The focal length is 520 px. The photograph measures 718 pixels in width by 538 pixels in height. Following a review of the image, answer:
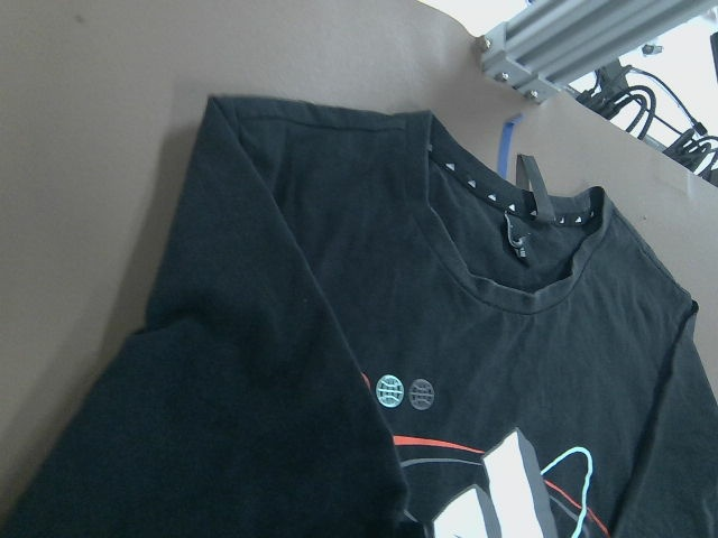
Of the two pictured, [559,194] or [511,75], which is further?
[559,194]

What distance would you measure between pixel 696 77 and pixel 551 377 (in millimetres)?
703

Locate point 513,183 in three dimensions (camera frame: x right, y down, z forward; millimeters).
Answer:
(113, -66, 386)

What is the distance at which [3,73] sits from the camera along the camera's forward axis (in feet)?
0.729

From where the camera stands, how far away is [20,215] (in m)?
0.217

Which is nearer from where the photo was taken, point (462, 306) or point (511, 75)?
point (462, 306)

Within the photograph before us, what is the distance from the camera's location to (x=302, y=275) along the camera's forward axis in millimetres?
265

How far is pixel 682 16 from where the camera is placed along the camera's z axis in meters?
0.313

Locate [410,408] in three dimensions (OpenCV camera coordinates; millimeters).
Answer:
(29, 79, 303)

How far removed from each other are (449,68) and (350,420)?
0.254m

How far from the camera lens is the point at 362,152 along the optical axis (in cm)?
31.4

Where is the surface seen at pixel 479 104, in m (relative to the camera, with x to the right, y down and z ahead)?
(0.087, -0.121, 0.377)

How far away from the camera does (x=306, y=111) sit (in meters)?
0.298

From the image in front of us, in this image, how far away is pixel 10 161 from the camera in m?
0.218

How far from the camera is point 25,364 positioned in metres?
0.209

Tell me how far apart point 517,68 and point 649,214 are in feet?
0.694

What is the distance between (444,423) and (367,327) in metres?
0.078

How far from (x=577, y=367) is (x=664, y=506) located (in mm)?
132

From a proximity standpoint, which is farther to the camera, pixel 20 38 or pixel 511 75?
pixel 511 75

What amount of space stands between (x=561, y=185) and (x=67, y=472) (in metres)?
0.377

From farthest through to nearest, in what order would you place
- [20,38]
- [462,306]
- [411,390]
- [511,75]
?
[511,75], [462,306], [411,390], [20,38]

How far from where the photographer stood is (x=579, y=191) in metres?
0.427

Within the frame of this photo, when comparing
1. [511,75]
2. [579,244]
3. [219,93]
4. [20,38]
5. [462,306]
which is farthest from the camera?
[579,244]
